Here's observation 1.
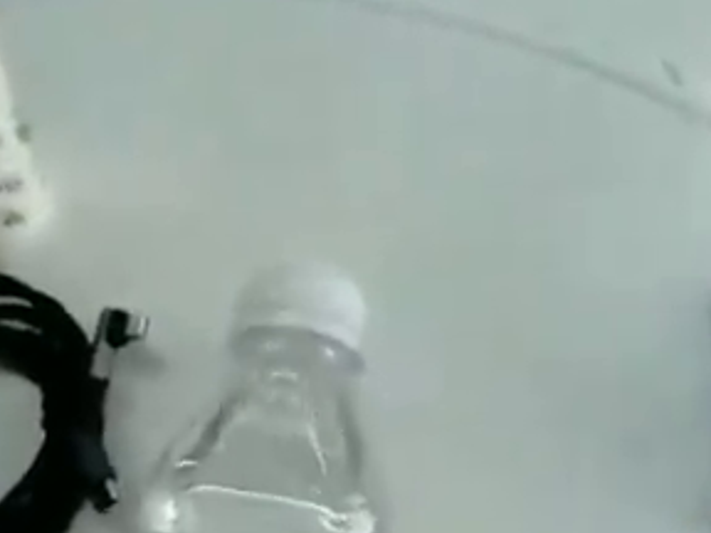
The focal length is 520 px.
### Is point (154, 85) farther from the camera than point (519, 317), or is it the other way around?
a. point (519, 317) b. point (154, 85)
b

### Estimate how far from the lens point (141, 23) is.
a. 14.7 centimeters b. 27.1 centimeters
b

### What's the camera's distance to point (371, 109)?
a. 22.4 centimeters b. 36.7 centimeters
a

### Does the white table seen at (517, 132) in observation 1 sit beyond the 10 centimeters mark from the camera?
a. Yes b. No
a

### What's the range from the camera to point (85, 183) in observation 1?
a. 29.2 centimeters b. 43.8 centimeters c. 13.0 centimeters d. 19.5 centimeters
d

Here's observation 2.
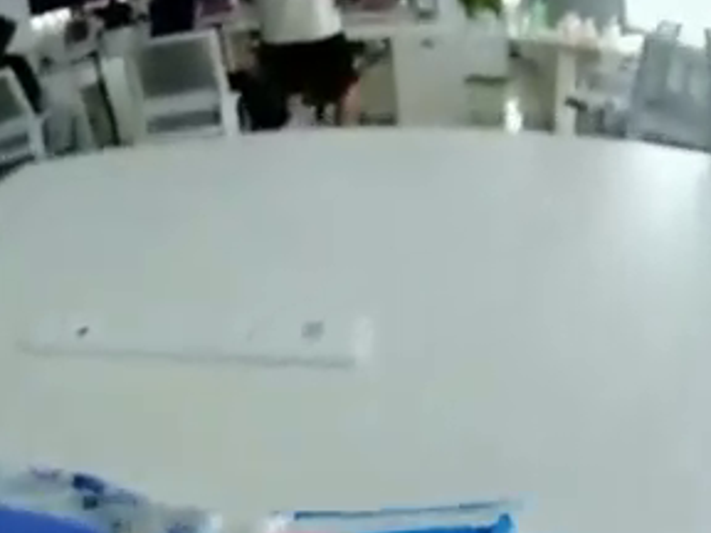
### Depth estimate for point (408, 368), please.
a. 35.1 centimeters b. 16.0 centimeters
a

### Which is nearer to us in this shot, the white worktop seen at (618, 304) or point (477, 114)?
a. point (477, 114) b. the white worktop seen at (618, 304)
b

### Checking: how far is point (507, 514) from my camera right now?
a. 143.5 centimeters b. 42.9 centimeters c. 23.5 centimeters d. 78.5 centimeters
c

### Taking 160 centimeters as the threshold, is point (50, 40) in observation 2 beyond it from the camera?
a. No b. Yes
b

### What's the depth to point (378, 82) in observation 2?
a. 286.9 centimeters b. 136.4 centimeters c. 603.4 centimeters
a

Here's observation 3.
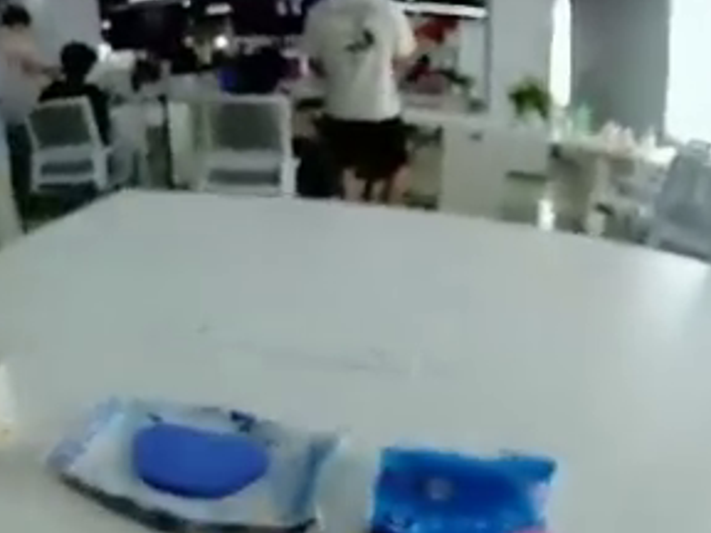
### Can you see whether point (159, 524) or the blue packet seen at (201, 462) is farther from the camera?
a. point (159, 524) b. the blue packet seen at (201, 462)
b

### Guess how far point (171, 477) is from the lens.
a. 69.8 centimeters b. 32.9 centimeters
b

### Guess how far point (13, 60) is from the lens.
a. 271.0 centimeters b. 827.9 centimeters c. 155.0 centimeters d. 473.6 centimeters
a

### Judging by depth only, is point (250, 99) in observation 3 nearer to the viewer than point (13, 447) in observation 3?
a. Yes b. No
b

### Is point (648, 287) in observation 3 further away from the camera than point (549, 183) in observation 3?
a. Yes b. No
b

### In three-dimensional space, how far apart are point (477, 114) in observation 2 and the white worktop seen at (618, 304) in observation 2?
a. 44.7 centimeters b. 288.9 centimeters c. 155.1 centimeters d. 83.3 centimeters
b

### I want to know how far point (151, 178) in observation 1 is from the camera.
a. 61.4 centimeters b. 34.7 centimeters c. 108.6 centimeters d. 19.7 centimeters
d

